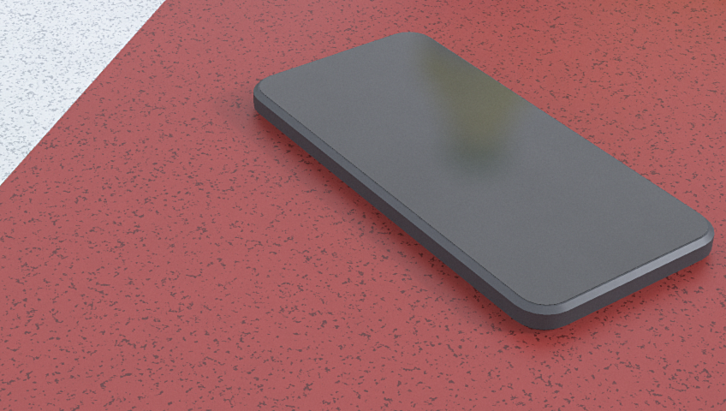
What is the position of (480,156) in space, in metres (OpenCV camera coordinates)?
(0.035, -0.015, 0.451)

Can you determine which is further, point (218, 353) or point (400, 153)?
point (400, 153)

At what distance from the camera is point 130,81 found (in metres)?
0.500

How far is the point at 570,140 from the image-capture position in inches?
18.04

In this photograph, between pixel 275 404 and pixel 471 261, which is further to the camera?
pixel 471 261

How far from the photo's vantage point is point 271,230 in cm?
43.2

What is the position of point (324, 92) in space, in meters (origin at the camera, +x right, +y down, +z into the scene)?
(-0.012, -0.036, 0.480)

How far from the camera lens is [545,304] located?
39.3 cm

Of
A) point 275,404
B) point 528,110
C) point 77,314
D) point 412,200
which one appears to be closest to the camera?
point 275,404

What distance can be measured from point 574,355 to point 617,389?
1.6 centimetres

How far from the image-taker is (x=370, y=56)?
49.9 cm

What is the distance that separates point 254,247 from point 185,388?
6.1 centimetres

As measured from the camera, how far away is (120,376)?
1.246 ft

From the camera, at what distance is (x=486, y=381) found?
380 mm

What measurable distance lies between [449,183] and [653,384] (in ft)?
0.299

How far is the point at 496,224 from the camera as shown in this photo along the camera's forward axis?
422 millimetres

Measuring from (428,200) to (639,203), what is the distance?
0.061m
